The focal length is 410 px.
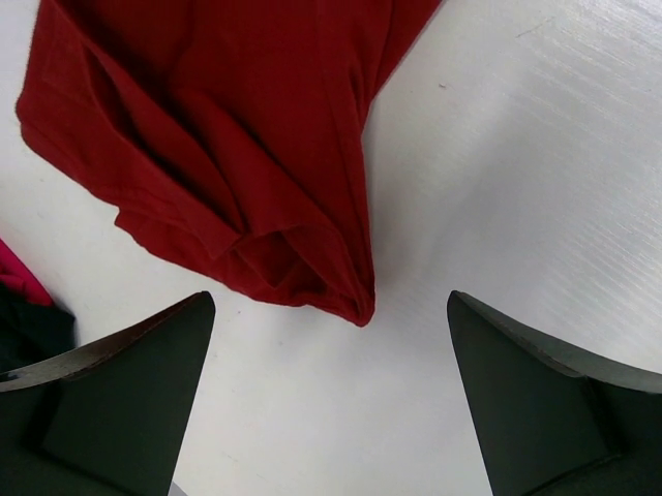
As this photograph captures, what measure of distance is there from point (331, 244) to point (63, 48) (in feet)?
0.579

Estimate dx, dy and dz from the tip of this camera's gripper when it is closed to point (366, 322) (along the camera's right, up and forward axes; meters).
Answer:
(0.017, -0.013, 0.032)

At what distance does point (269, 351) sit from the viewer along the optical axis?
0.255 metres

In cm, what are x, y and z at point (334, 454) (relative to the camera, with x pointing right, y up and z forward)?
(0.1, -13.1, 26.4)

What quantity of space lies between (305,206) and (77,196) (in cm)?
22.1

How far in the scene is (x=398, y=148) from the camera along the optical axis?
167 mm

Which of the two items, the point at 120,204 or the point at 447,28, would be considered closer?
the point at 447,28

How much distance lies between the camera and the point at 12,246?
0.369 metres

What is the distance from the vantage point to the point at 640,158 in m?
0.131

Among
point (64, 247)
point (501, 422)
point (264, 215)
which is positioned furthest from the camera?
point (64, 247)

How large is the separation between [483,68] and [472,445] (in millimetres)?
179

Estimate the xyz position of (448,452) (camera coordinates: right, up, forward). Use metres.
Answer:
(0.062, -0.107, 0.218)

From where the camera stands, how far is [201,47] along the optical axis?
0.567 ft

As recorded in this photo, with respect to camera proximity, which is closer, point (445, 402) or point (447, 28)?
point (447, 28)

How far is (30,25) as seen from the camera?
243mm

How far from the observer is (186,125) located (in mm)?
181

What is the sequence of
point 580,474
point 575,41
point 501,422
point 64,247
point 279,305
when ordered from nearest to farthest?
point 580,474 → point 501,422 → point 575,41 → point 279,305 → point 64,247

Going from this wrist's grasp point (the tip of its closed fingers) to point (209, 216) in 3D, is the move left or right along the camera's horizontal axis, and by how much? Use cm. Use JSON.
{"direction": "left", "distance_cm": 5.3}

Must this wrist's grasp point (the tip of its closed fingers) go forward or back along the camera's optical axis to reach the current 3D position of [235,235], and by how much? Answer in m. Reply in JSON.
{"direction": "forward", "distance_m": 0.027}

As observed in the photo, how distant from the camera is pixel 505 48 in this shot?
0.449 ft

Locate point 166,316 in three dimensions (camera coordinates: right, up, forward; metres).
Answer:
(-0.048, -0.018, 0.116)

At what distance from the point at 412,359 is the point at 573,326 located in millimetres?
75

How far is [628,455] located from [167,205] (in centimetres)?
21.6

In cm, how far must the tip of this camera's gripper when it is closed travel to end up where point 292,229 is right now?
3.6

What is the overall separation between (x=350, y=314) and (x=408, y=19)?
0.390 feet

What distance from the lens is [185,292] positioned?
272 mm
